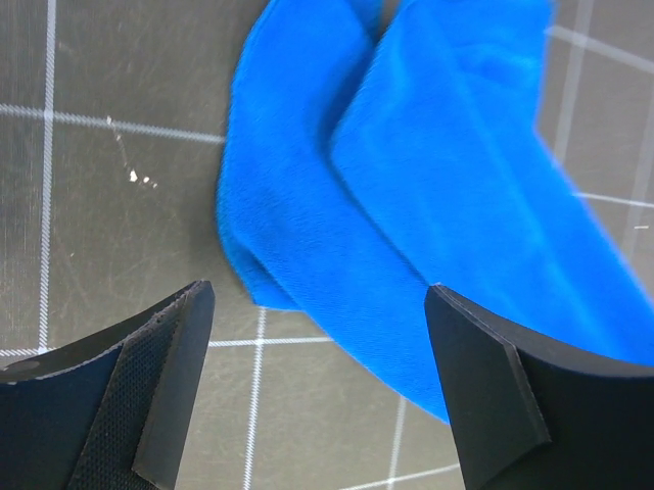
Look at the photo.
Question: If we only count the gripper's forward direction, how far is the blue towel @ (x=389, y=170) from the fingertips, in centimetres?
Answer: Close to 9.5 cm.

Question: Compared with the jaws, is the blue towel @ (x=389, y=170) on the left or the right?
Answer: Right, judging by the image.

